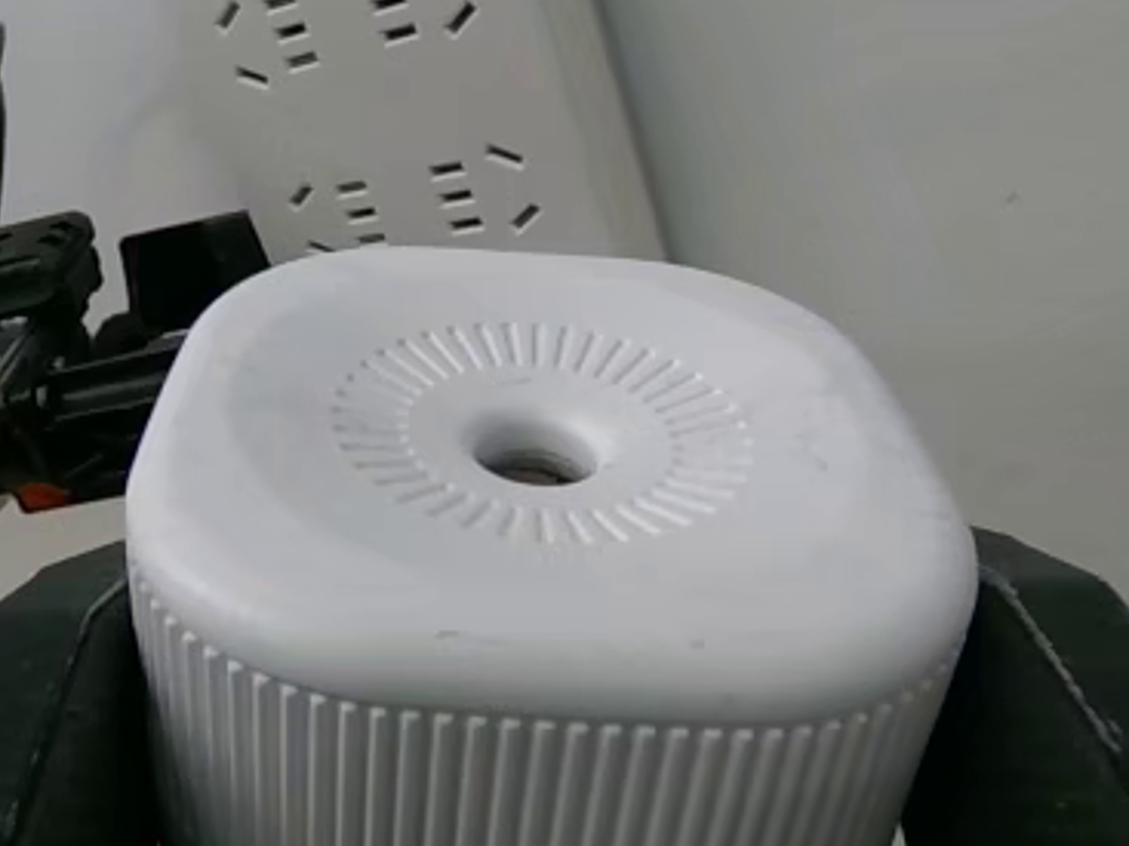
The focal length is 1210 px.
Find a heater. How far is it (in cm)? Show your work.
Location: (546, 586)
Edge pixels: (139, 648), (943, 700)
Apparent span = √((943 − 139)² + (700 − 648)²) = 806 px
True span ≈ 4.9 cm
Distance = focal length × true span ÷ apparent span = 1210 × 4.9 ÷ 806 = 7.4 cm
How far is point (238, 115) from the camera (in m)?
0.278
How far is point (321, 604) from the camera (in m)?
0.067
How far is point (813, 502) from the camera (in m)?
0.079
